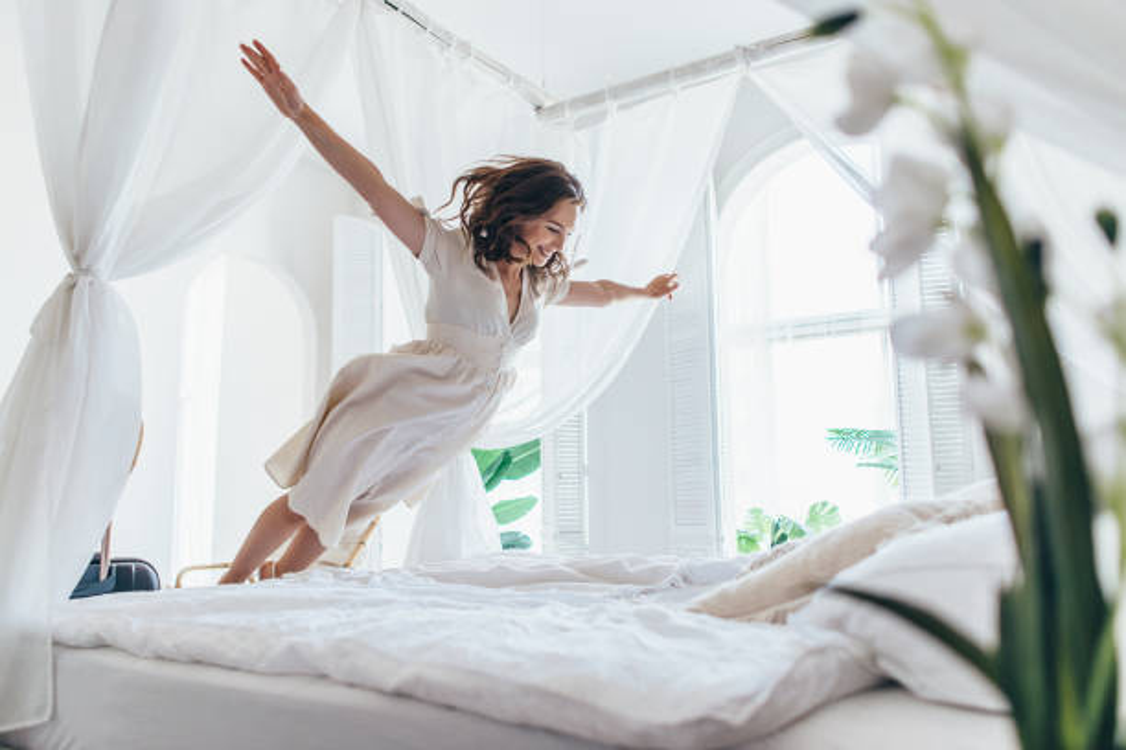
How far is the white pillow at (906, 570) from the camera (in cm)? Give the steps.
Edges: (790, 617), (997, 617)
Real size ≈ 22.1 cm
Apparent size = 997 - 790 = 207 px
Focal length ≈ 910 px
Distance = focal length * real size / apparent size = 910 * 22.1 / 207 = 97.2 cm
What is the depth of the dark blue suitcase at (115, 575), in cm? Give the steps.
Edges: (72, 593), (161, 584)
Real size ≈ 31.7 cm
Apparent size = sqrt((161 - 72)^2 + (593 - 584)^2) = 89 px
Distance = focal length * real size / apparent size = 910 * 31.7 / 89 = 324.1 cm
